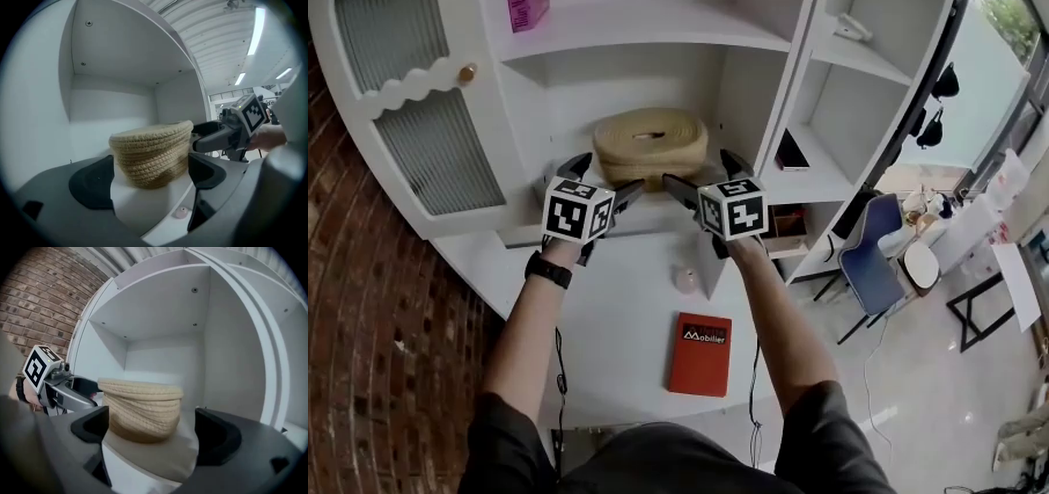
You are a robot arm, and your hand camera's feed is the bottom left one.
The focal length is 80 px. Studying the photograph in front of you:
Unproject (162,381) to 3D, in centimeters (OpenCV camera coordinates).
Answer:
(3.3, 4.3, 30.8)

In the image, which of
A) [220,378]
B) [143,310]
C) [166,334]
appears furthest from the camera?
[166,334]

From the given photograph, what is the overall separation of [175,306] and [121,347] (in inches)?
12.60

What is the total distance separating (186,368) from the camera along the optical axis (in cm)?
27.1

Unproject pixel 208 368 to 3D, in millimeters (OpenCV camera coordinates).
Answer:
(154, -6, 186)

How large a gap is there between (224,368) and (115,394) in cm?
17.5

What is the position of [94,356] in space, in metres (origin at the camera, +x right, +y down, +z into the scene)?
(-0.239, -0.058, 0.260)

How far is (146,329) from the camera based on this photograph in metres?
0.292

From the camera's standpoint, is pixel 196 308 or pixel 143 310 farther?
pixel 143 310

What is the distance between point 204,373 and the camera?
0.777ft

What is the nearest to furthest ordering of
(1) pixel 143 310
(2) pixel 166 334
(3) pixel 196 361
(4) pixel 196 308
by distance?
(4) pixel 196 308, (1) pixel 143 310, (3) pixel 196 361, (2) pixel 166 334

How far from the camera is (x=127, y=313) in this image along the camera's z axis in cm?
20.6

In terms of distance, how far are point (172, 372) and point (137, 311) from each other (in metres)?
0.243

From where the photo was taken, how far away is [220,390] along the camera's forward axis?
9.8 centimetres

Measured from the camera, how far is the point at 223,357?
0.092 m

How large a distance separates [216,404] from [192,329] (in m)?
0.263

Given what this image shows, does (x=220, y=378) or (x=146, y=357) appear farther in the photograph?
(x=146, y=357)

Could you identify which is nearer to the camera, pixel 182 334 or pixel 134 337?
pixel 182 334

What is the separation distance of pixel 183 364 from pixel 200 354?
73 millimetres

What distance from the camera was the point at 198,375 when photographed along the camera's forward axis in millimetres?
248

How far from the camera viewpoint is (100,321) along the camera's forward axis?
22.6 cm

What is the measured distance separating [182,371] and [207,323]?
0.587 feet

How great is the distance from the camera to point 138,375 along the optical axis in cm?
36.1
